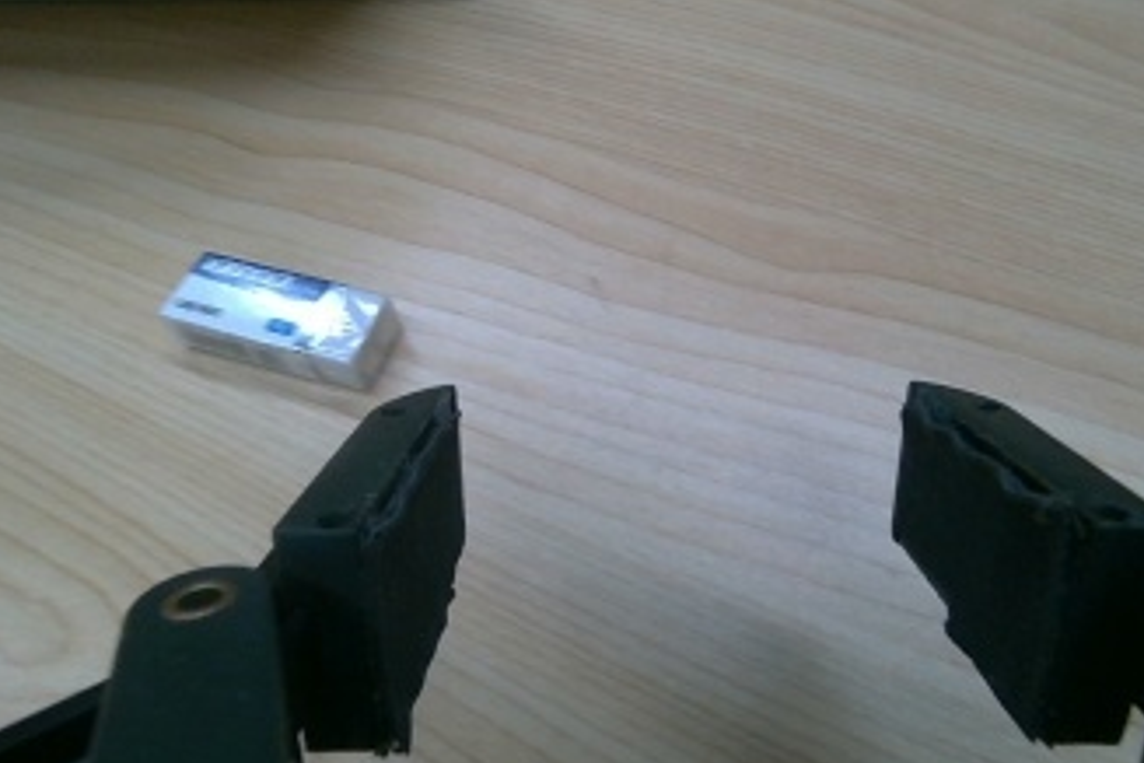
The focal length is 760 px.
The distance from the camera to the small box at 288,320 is 5.9in.
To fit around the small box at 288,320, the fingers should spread 0.7in.
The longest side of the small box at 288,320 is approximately 1.8in.
